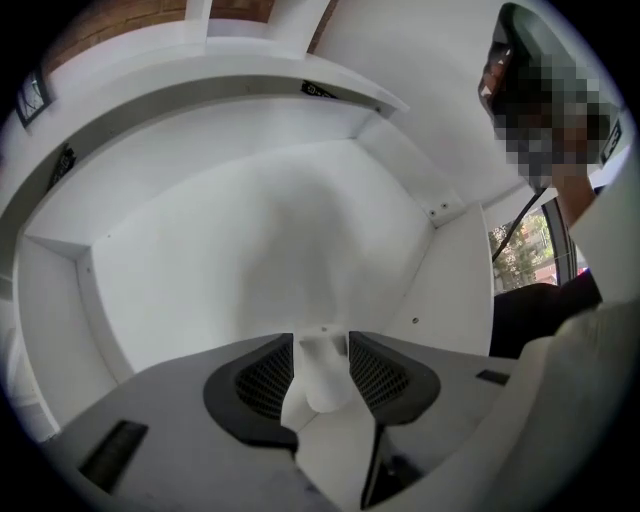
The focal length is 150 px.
**Need to know the nearer one: the point at (389, 202) or the point at (255, 307).**
point at (255, 307)

**how far is the point at (389, 202) from the point at (255, 307) in real life
Answer in inches.**
9.6

**Roughly how far is the point at (215, 319) from the point at (319, 231) in the actual scene (inches)?**
5.5

**From this vantage point, how far off is the point at (220, 186) (inches)?**
5.4

**Checking: how far is the point at (376, 328) from my camera right now (inches)?**
6.8

**What depth would a depth sensor at the camera report for the point at (215, 319) (inches)?**
4.5

**Does the point at (262, 371) appear closer to the camera than the point at (319, 231) in this picture? Return a boolean.**
True

**Distance of the point at (376, 328) relative to the point at (262, 371) (inches)?**
6.1

